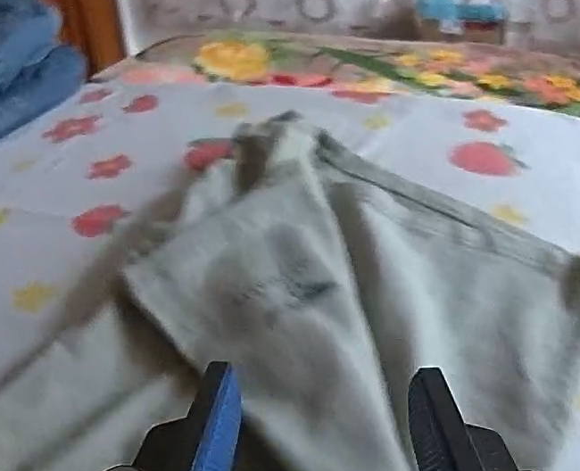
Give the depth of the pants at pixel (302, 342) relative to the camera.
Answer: 7.8 inches.
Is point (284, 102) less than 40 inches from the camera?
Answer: Yes.
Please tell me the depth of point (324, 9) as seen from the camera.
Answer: 80.1 inches.
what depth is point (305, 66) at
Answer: 51.6 inches.
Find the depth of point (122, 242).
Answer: 12.0 inches.
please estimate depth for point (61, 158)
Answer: 16.0 inches.
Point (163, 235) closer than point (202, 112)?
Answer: Yes.
